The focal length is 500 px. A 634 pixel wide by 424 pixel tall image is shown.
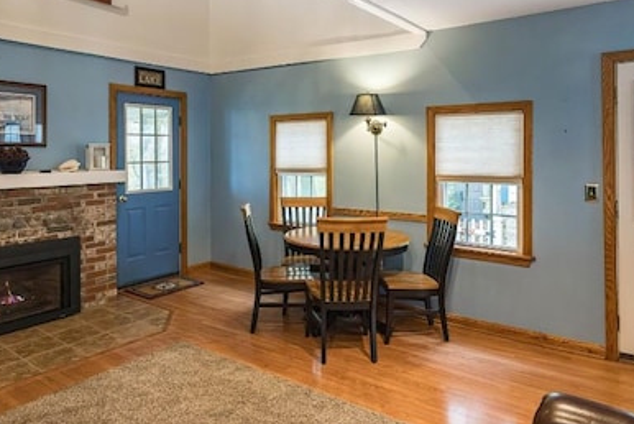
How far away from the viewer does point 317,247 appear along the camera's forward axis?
3628 mm

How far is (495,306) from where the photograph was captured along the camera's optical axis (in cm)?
405

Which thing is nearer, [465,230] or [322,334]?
[322,334]

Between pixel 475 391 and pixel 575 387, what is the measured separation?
65cm

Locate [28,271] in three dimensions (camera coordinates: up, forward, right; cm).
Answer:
(-51, 409, -246)

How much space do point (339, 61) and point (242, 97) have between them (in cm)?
134

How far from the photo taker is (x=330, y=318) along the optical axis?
4189 mm

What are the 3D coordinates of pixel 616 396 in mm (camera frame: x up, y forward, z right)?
(-1064, 3072, 1717)

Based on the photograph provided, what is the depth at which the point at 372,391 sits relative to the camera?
3000mm

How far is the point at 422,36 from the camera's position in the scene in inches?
165

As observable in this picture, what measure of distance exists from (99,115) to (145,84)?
66 centimetres

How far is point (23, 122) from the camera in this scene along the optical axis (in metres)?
4.13

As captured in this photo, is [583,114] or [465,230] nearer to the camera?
[583,114]

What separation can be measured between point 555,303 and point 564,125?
4.19 feet

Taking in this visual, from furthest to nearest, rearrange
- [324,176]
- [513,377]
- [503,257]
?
1. [324,176]
2. [503,257]
3. [513,377]

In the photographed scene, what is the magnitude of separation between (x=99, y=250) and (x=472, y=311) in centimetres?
337

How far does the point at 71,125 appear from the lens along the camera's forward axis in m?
4.51

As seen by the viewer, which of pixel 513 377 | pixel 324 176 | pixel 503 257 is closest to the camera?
pixel 513 377

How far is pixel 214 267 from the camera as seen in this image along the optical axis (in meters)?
5.99

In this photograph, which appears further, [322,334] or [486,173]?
[486,173]

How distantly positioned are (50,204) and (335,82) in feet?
9.38

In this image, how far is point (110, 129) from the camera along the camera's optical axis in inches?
191

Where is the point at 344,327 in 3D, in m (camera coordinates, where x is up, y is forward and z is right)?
(-0.93, 4.08, 0.21)
